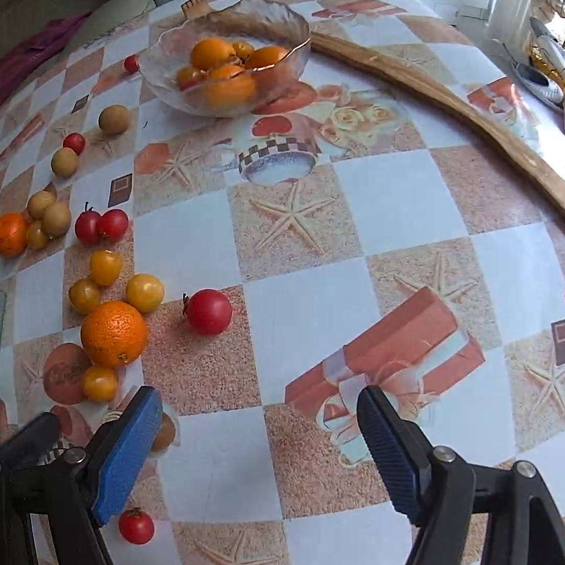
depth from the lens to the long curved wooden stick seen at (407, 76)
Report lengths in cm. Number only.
16.1
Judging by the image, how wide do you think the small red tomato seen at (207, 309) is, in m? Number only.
0.024
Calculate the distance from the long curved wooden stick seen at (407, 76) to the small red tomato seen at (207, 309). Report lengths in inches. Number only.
8.4
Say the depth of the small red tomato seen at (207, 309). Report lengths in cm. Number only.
14.7
